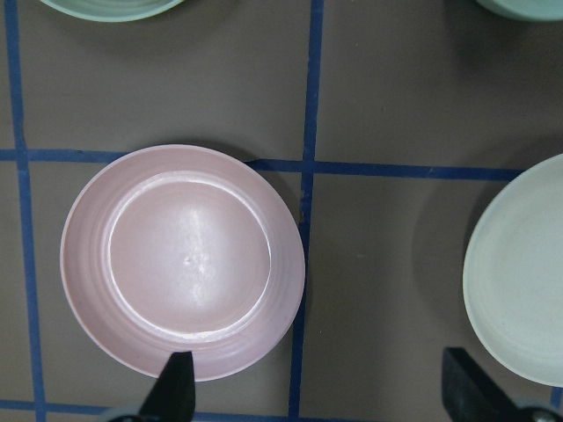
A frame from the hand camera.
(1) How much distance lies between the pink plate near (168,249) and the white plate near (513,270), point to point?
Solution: about 11.7 in
